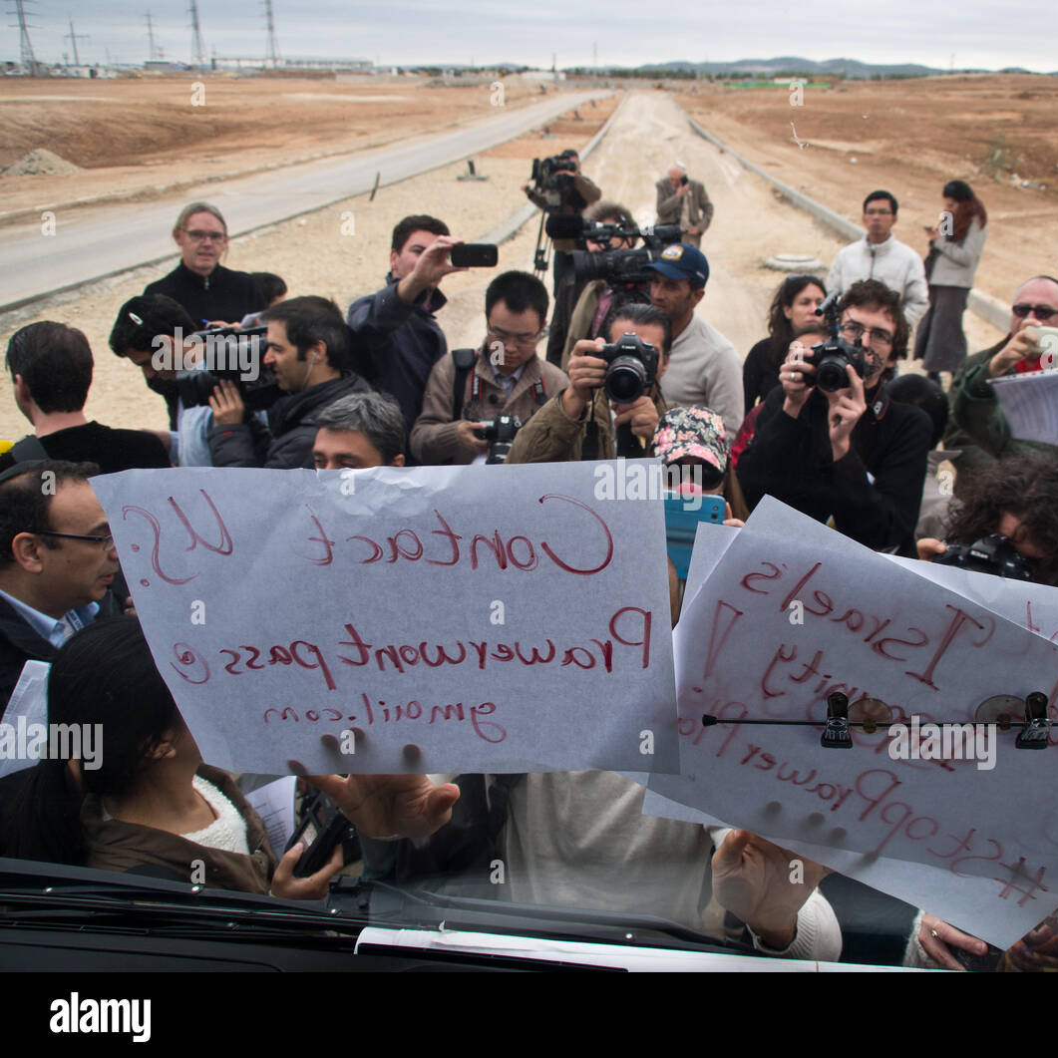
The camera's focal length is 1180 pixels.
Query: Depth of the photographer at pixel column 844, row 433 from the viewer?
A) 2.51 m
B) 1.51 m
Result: A
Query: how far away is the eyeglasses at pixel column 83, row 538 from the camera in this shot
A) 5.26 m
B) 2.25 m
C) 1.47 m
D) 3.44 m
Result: B
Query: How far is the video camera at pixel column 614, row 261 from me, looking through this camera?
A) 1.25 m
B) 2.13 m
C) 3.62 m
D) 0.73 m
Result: C
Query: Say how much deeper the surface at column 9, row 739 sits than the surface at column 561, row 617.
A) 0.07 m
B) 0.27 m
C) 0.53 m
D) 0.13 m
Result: B
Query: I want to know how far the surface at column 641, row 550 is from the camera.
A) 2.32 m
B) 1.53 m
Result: B
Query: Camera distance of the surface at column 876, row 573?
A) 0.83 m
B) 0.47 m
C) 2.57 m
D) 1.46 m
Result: D
